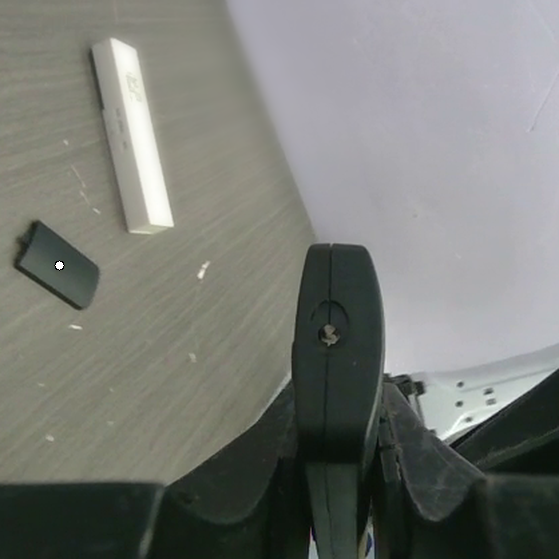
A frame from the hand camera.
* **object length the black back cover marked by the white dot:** 5.9 cm
